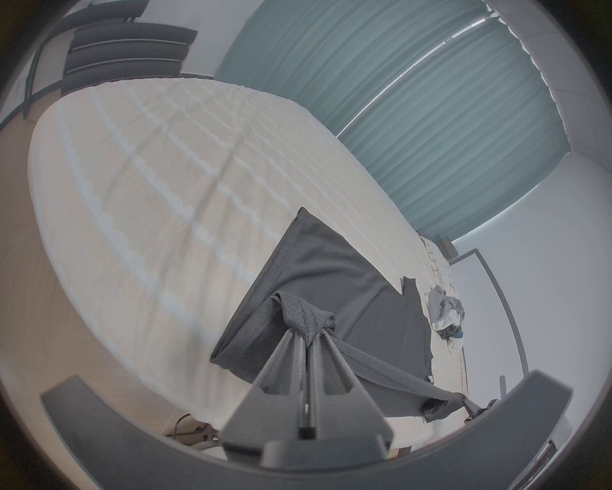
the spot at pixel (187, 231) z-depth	16 centimeters
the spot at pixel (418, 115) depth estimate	104 centimeters
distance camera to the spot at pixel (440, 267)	105 centimeters
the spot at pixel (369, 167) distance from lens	147 centimeters
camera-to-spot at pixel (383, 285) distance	38 centimeters
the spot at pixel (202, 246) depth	16 centimeters
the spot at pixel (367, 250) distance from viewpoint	43 centimeters
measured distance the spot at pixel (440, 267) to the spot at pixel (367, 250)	107 centimeters
